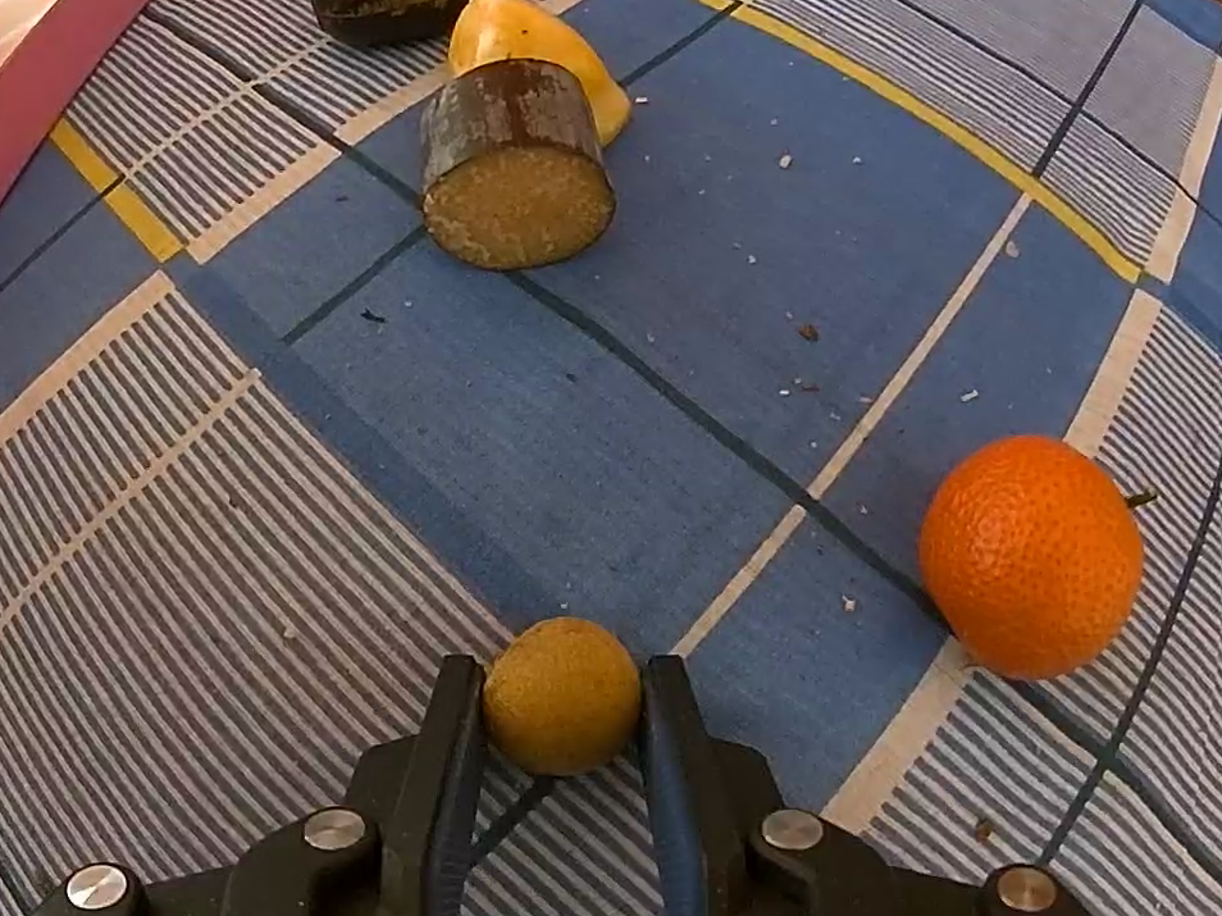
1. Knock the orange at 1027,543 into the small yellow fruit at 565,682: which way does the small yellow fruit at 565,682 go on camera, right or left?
left
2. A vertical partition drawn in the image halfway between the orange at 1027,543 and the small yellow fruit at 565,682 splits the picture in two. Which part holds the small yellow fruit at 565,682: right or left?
left
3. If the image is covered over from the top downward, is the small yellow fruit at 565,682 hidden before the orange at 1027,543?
no
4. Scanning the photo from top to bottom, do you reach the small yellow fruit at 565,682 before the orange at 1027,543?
no
